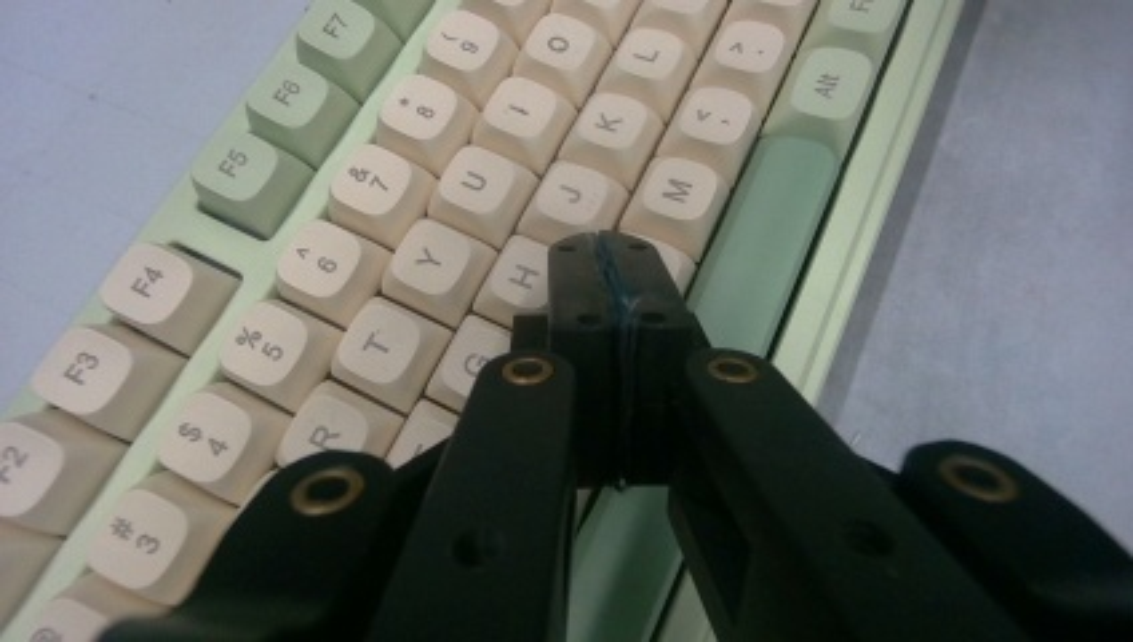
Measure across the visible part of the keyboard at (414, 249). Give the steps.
Real size ≈ 18.9 cm
Endpoints: (30, 377), (931, 78)
Size in the image = √((931 − 30)² + (377 − 78)²) = 949 px
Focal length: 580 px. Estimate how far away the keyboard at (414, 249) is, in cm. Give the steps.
Depth = focal length × real size / size in the image = 580 × 18.9 / 949 = 11.6 cm
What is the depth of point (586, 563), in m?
0.095
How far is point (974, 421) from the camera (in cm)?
12.0
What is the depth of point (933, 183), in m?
0.139
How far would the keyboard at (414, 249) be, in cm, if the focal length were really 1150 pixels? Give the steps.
Depth = focal length × real size / size in the image = 1150 × 18.9 / 949 = 22.9 cm
